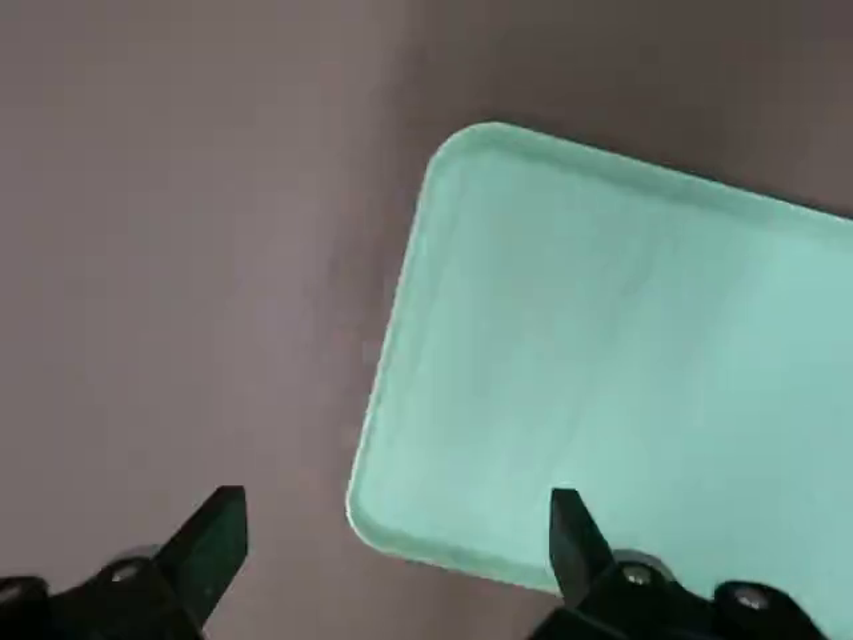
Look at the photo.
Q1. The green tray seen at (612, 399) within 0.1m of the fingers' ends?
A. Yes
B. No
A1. B

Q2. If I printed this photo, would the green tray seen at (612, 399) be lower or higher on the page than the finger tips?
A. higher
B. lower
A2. A

